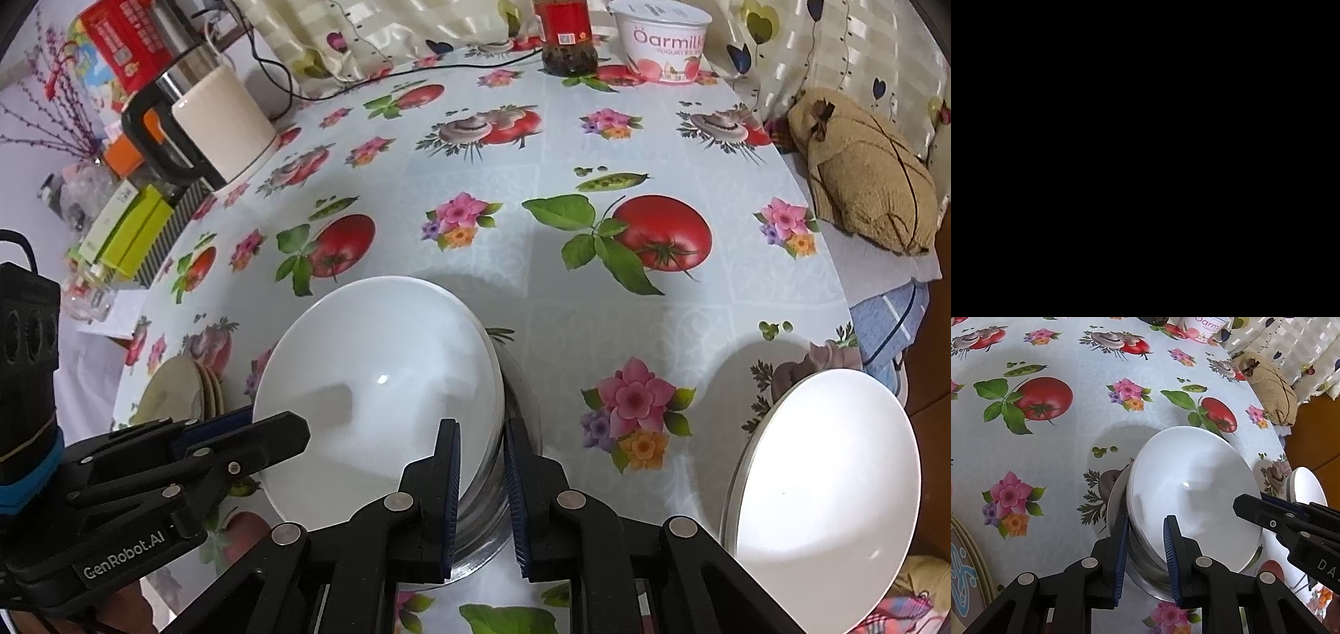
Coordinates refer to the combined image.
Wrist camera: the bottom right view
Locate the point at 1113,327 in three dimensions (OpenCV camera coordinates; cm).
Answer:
(-5.8, -26.4, 30.8)

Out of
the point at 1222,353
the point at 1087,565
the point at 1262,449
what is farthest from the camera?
the point at 1222,353

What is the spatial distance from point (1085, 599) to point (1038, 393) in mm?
215

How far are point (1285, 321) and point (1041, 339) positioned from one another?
775 millimetres

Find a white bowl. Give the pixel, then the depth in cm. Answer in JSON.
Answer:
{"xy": [1196, 485], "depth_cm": 17.3}

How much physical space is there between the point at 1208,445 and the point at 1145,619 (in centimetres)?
15.7

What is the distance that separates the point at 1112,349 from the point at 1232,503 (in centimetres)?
26.9

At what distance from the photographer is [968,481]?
139mm

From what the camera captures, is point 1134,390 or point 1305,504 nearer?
point 1305,504

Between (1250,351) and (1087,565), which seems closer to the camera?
(1087,565)

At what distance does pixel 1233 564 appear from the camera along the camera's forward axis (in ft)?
0.43

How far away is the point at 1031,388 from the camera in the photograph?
0.654 feet

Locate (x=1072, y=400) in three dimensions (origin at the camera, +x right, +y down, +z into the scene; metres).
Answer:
(-0.081, -0.081, 0.212)

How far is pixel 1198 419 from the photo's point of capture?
0.27 m

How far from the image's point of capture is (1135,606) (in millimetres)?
154

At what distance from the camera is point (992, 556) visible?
0.415ft

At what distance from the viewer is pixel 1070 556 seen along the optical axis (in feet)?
0.50

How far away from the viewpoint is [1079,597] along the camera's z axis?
58 millimetres

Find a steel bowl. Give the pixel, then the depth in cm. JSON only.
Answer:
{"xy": [1145, 571], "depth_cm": 12.9}
